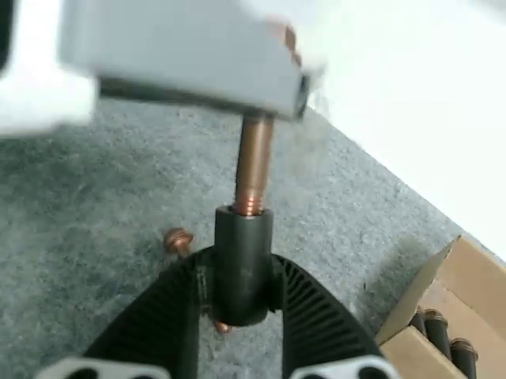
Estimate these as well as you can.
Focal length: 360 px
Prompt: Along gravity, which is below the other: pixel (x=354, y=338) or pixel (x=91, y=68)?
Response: Pixel (x=354, y=338).

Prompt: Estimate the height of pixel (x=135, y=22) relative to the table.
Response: 170 millimeters.

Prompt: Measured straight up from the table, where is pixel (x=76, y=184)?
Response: 0 millimeters.

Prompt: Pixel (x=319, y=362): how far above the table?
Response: 126 millimeters.

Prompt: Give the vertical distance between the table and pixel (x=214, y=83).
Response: 161 millimeters.

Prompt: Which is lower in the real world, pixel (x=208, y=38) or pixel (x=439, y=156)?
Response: Pixel (x=439, y=156).

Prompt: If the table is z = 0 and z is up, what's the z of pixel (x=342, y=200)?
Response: 0 millimeters.

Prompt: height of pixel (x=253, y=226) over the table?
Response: 122 millimeters.

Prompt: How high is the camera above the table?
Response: 194 millimeters.

